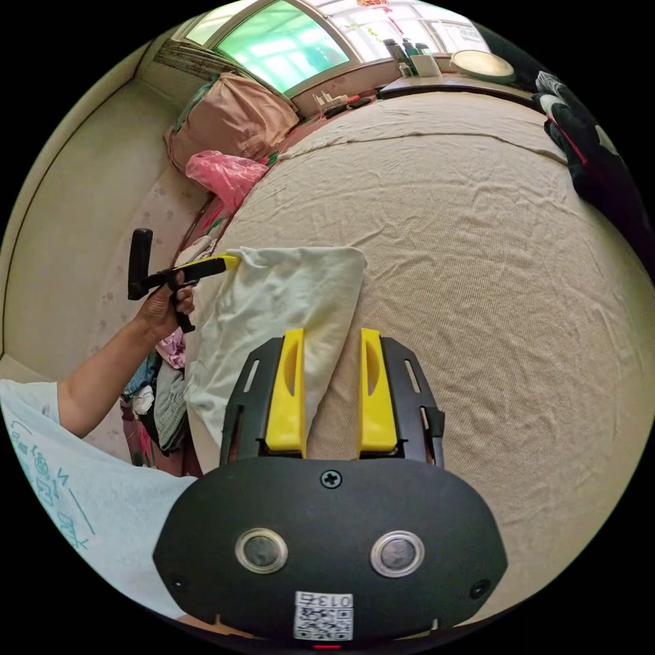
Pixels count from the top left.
Distance to the spot at (201, 301) exceeds distance to the spot at (258, 312) by how much? Reply in plain English.
Answer:
The additional distance from the camera to the spot at (201, 301), beyond the spot at (258, 312), is 5.9 inches.
How far off is the spot at (446, 198) from whoever took this picture? Reply in plain English.
Answer:
Relative to the camera, the spot at (446, 198) sits at a depth of 6.3 inches.
The spot at (378, 232) from the spot at (446, 198), distance? Reply in plain English.
Answer:
In the real scene, the spot at (378, 232) and the spot at (446, 198) are separated by 3.7 inches, point to point.
In this picture, how far from the camera is the spot at (477, 379)? Reply in plain English.
Answer:
In camera coordinates, the spot at (477, 379) has a depth of 4.3 inches.
Let me check the distance from the spot at (258, 312) to the spot at (355, 379). Reply in plain English.
Answer:
The distance separating the spot at (258, 312) and the spot at (355, 379) is roughly 5.8 inches.
Pick the farther one: the spot at (252, 273) or the spot at (355, 379). Reply in plain English.
Answer:
In this photo, of the spot at (252, 273) and the spot at (355, 379), the more distant one is the spot at (252, 273).
Estimate, in the real 3D scene, the distance from the spot at (201, 301) to the spot at (252, 273). Reply in plain English.
Answer:
The spot at (201, 301) and the spot at (252, 273) are 8.5 inches apart.
